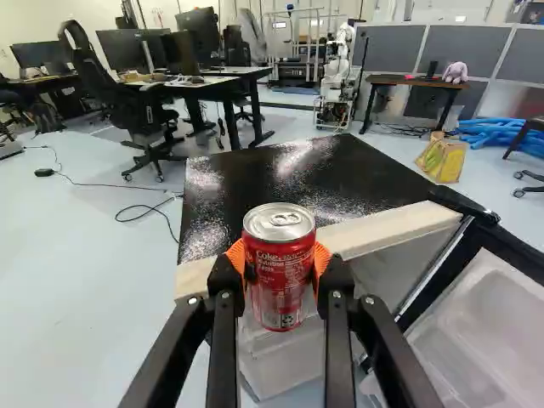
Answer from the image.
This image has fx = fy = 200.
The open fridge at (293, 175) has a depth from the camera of 17 inches.
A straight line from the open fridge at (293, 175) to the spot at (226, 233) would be 8 inches long.
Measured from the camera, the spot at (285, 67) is 207 inches away.
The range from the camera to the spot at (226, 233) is 12 inches.
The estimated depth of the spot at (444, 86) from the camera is 86 inches.
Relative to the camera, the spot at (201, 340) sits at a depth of 5 inches.
